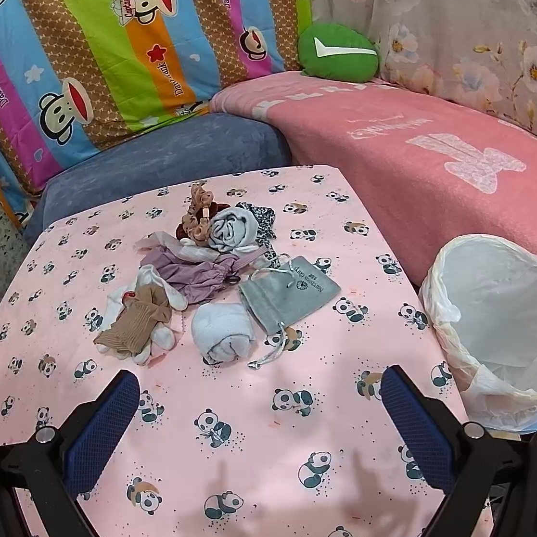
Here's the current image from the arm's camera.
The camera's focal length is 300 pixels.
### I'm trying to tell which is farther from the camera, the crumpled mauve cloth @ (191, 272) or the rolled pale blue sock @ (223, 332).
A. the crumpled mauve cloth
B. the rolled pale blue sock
A.

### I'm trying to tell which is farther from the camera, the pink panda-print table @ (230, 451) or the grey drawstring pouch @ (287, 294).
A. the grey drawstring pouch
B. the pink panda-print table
A.

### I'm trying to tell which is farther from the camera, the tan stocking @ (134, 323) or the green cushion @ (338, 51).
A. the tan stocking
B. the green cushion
B.

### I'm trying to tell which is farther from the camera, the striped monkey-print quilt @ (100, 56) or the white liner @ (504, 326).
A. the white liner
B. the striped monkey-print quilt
B.

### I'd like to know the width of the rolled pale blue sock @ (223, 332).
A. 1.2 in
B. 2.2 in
B.

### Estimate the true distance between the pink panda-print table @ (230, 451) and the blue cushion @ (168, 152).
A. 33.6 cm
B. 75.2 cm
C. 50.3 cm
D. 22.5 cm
B.

